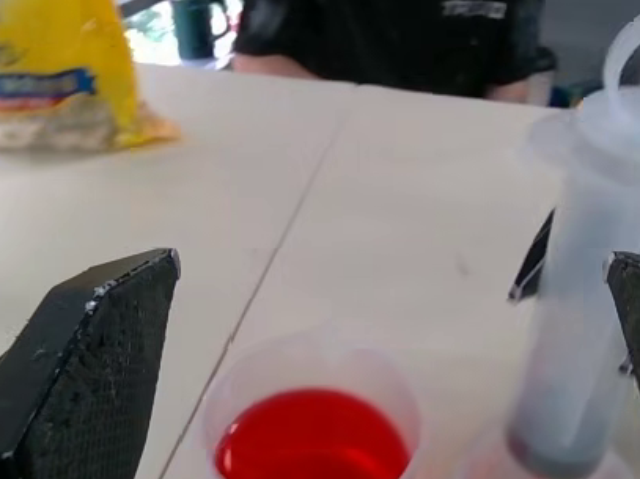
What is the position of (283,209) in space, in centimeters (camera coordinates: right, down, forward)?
(-3.1, -2.5, 52.6)

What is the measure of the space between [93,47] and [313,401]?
397 millimetres

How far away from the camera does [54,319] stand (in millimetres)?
72

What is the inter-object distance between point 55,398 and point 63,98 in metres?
0.530

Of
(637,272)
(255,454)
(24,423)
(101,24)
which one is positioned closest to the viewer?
(24,423)

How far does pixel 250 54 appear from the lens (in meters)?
0.955

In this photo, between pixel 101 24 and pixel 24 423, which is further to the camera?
pixel 101 24

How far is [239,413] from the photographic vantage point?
27.7cm

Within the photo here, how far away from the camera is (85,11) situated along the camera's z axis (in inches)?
20.36

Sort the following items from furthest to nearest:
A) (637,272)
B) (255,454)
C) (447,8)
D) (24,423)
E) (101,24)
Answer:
(447,8), (101,24), (255,454), (637,272), (24,423)

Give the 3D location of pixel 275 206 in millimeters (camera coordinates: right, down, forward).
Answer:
(-38, -28, 530)

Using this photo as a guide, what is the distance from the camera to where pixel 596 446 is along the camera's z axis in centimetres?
23.2

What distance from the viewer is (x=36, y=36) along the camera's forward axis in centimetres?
50.3

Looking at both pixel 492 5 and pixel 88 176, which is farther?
pixel 492 5

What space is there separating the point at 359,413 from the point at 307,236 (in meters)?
0.235

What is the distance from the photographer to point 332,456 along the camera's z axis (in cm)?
28.2

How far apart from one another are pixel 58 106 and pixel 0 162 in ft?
0.287

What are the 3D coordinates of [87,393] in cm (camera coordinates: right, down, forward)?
(-2.6, 1.7, 7.0)

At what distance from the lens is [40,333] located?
7.0cm

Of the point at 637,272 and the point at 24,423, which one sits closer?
the point at 24,423

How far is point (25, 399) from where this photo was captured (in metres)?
0.062

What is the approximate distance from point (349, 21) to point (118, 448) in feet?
3.082
